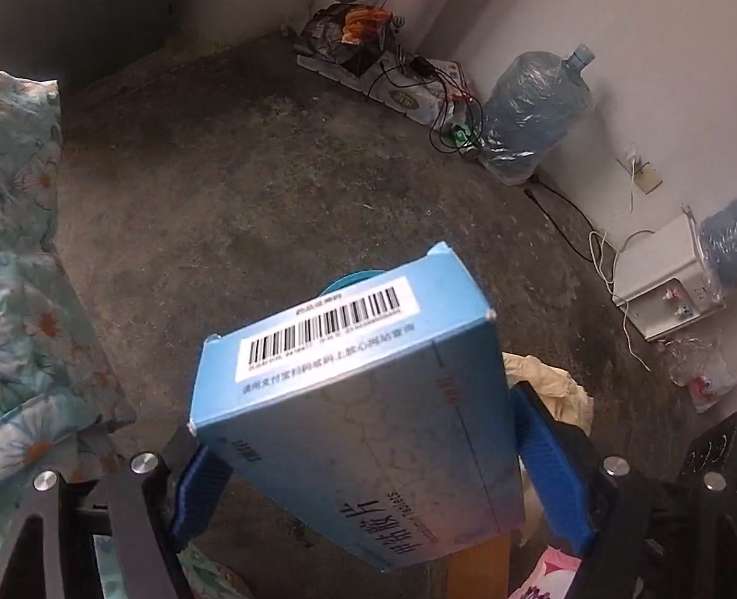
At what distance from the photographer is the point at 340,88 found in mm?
982

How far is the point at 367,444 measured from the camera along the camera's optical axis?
0.288 feet

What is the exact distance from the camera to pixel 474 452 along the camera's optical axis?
9.6cm

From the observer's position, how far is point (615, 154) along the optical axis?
39.87 inches

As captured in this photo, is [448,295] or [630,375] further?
[630,375]

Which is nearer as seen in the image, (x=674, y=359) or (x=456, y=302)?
(x=456, y=302)

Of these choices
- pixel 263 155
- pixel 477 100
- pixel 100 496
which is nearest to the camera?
pixel 100 496

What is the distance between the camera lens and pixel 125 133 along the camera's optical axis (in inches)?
26.61

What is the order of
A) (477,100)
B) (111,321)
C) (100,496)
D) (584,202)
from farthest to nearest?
(584,202), (477,100), (111,321), (100,496)

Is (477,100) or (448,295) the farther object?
(477,100)

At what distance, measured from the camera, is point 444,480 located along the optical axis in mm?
102

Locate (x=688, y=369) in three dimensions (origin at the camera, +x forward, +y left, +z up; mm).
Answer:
(1114, -1279, -291)

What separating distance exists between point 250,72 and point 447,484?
108.5 cm

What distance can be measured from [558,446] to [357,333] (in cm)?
5.6

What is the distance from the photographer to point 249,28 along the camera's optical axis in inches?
35.86

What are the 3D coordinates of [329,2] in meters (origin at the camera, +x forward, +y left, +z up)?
(0.906, 0.124, 0.909)

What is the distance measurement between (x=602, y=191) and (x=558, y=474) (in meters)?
1.382

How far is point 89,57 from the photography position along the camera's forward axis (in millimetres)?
600

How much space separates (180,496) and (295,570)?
622 mm

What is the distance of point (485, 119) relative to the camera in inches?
39.99

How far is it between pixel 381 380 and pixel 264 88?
102.4 cm

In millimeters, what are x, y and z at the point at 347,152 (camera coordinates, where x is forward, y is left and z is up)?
(896, 52, 362)

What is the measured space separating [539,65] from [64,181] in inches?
46.69
